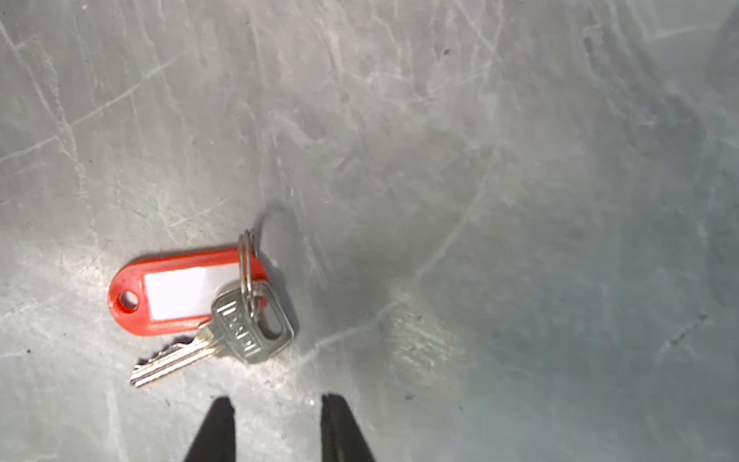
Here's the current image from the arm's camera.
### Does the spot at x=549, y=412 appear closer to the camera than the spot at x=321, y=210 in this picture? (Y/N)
N

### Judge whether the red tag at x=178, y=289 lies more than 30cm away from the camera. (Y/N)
N

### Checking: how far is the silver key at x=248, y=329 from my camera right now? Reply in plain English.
Roughly 13.9cm.

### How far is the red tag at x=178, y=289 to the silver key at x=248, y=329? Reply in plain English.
It's about 2.4cm.

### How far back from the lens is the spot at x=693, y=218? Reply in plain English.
It's about 15.4cm away.

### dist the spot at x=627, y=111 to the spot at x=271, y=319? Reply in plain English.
It comes to 11.9cm.

